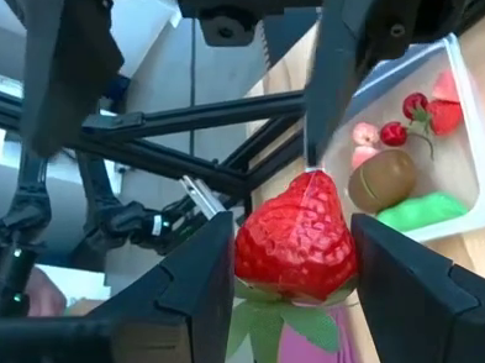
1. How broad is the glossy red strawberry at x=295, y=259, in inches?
1.1
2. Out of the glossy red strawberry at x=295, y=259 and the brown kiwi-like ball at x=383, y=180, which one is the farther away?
brown kiwi-like ball
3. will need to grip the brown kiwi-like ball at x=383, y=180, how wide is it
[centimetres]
6.5
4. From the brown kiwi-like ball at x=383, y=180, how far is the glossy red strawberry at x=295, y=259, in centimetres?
28.3
